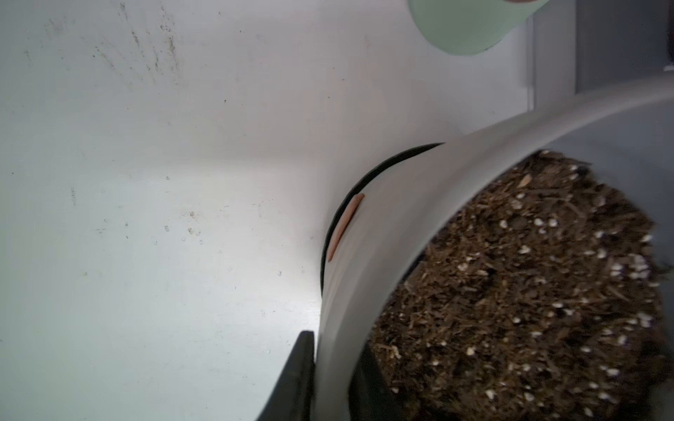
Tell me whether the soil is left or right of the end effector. right
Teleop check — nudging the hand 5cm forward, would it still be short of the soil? No.
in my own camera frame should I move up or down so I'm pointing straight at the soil down
